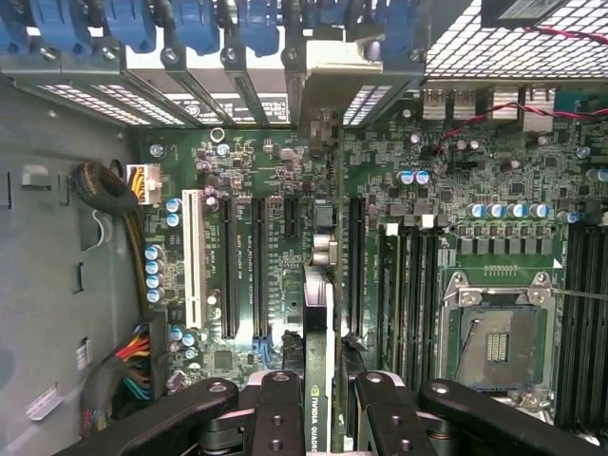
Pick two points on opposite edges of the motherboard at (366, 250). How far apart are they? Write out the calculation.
Actual span ≈ 27.5 cm
Opposite edges: (145, 238), (567, 262)
Apparent span = √((567 - 145)² + (262 - 238)²) = 423 px
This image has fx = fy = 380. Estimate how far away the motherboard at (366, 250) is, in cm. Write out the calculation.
Distance = focal length · actual span / apparent span = 380 · 27.5 / 423 = 24.7 cm
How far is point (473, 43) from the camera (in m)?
0.150
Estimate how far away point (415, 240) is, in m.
0.236
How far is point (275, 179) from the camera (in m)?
0.237
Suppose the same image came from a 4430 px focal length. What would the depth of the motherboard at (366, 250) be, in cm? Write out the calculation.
Distance = focal length · actual span / apparent span = 4430 · 27.5 / 423 = 288.0 cm
